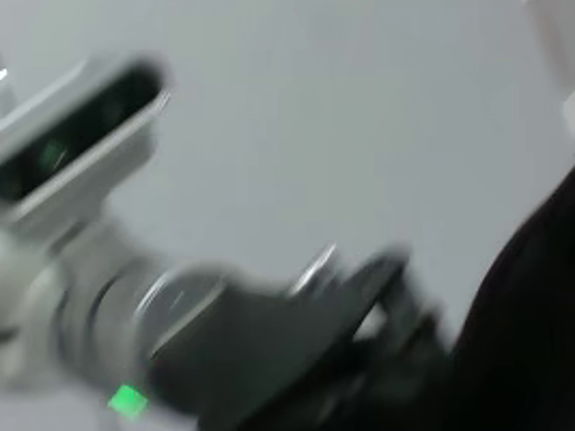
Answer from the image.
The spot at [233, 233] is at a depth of 0.925 metres.
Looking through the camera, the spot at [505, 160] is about 0.993 metres away.
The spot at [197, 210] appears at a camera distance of 0.918 metres.
